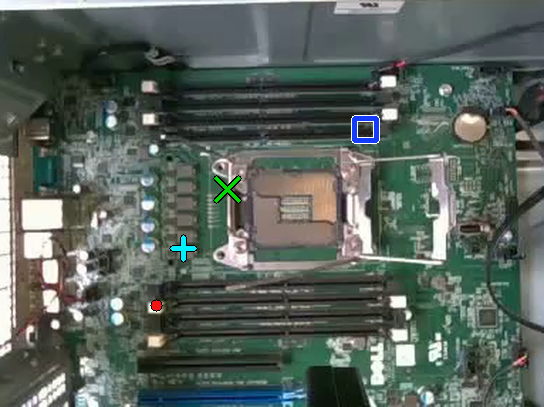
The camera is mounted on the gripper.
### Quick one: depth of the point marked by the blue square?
35.5 cm

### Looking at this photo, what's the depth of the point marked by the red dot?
34.5 cm

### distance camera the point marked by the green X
35.8 cm

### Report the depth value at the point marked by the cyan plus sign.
35.8 cm

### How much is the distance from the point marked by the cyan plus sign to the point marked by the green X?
4.7 cm

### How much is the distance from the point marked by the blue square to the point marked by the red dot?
17.0 cm

